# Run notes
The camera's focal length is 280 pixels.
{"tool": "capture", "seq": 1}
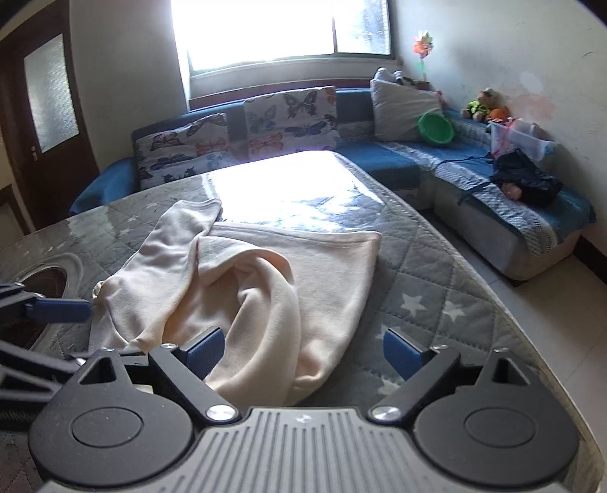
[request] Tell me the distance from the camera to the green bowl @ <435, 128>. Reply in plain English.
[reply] In camera coordinates, the green bowl @ <435, 128> has a depth of 1.6 meters.
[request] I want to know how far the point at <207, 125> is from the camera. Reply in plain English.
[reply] Relative to the camera, the point at <207, 125> sits at a depth of 1.5 meters.
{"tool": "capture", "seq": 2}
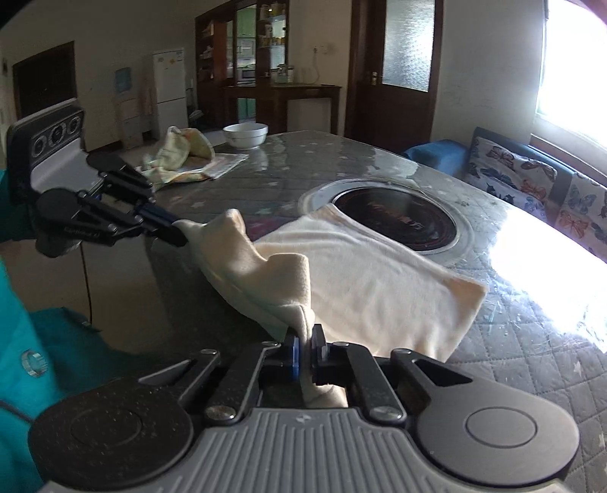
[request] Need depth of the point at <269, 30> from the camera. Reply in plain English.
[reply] The point at <269, 30> appears at a camera distance of 2.6 meters.
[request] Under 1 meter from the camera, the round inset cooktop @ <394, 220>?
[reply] yep
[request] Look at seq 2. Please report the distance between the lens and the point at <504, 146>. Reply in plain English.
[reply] The point at <504, 146> sits 1.4 meters from the camera.
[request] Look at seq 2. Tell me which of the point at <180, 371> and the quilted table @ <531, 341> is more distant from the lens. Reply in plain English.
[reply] Comparing how far the point at <180, 371> and the quilted table @ <531, 341> are from the camera, the farther is the quilted table @ <531, 341>.
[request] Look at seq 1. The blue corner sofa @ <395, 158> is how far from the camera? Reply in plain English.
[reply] The blue corner sofa @ <395, 158> has a depth from the camera of 1.5 meters.
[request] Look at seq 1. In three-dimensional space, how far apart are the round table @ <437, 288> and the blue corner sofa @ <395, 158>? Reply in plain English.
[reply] Going straight from the round table @ <437, 288> to the blue corner sofa @ <395, 158> covers 1.4 meters.
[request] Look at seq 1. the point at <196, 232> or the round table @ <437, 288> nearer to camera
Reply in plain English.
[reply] Of the point at <196, 232> and the round table @ <437, 288>, the one in front from the camera's view is the round table @ <437, 288>.
